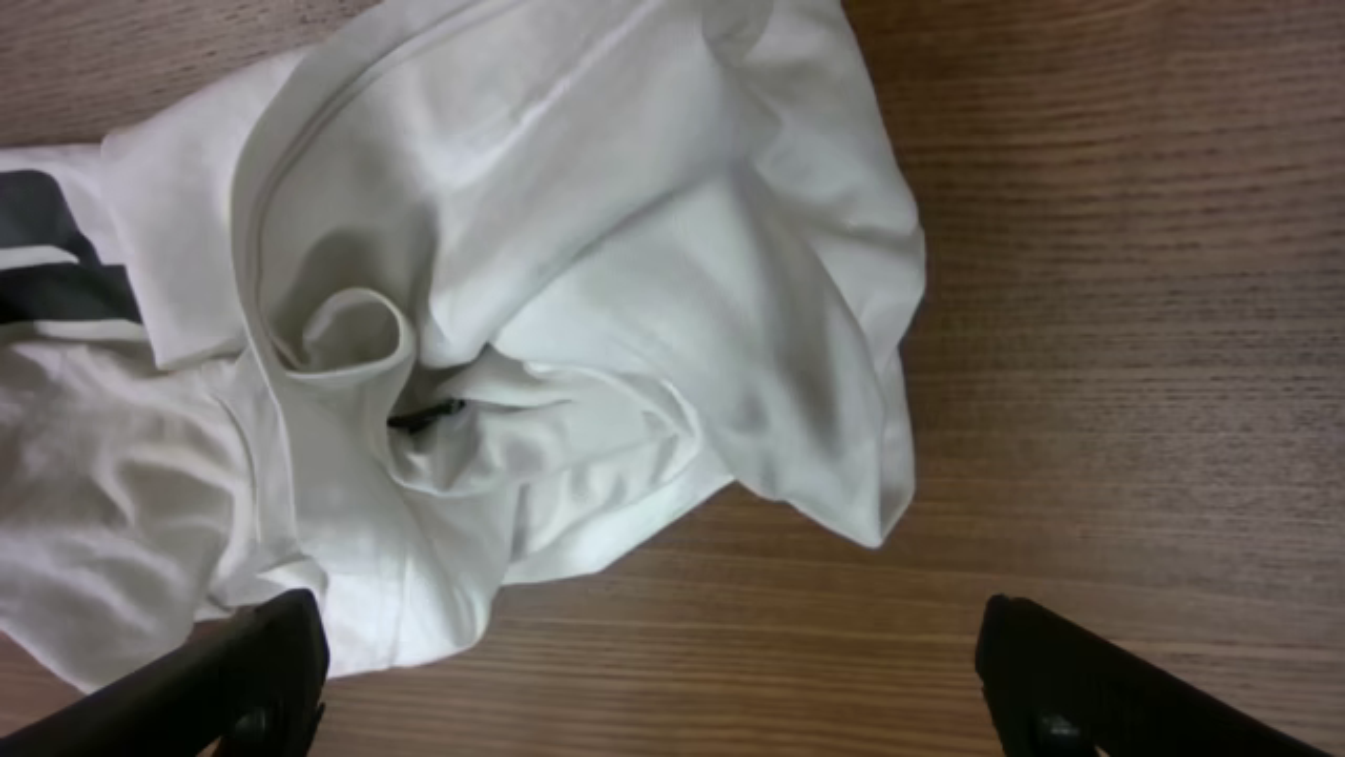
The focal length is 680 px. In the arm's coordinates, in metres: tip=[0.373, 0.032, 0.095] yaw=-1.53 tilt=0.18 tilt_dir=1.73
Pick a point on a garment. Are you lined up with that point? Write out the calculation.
Garment: pixel (423, 242)
Going straight down, the gripper lands at: (737, 339)
Offset right in the image ≈ -0.076 m
Offset up in the image ≈ 0.030 m
Image right, in the arm's axes = (cos(yaw), sin(yaw)) = (cos(-1.53), sin(-1.53)) = (0.041, -0.999)
Image up, in the arm's axes = (-sin(yaw), cos(yaw)) = (0.999, 0.041)
Move = offset right × image right + offset up × image up = -0.076 × (0.041, -0.999) + 0.030 × (0.999, 0.041) = (0.027, 0.077) m
New position = tip + move = (0.373, 0.032) + (0.027, 0.077) = (0.400, 0.109) m
Distance to move = √(0.027² + 0.077²) = 0.082 m
Lined up (within 0.02 m)? 0.082 ≥ 0.02, so no
